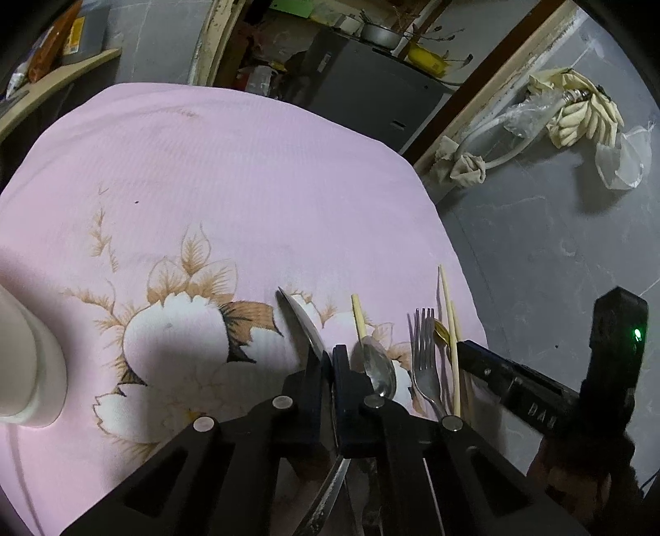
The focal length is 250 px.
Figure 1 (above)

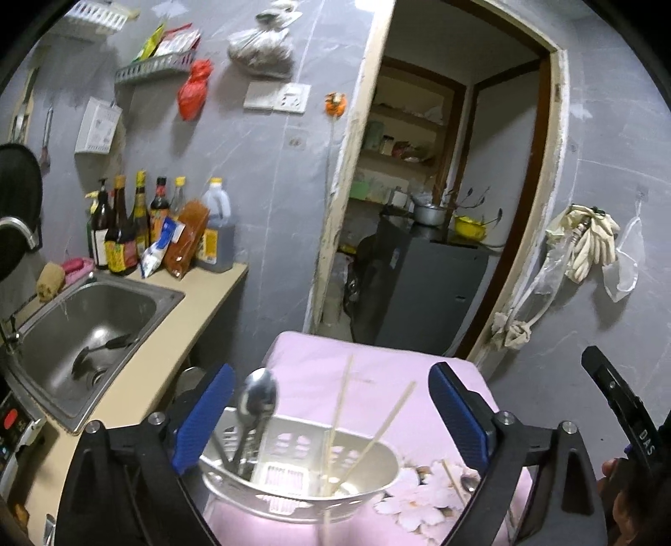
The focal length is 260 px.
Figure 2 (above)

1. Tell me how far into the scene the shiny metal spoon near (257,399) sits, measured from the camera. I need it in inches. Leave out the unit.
8.1
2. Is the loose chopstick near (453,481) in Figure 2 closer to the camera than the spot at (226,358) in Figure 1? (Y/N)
N
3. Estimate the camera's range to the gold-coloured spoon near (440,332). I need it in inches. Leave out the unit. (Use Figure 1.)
7.2
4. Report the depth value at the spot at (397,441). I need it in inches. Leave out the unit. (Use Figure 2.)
13.2
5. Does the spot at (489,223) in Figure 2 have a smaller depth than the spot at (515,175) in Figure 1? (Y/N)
N
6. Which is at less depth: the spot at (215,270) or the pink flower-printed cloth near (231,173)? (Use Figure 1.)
spot at (215,270)
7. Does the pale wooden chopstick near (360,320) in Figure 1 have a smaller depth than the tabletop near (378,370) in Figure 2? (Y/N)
Y
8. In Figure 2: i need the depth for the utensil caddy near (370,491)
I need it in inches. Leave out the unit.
6.4
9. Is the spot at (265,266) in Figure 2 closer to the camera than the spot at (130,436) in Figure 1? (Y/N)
N
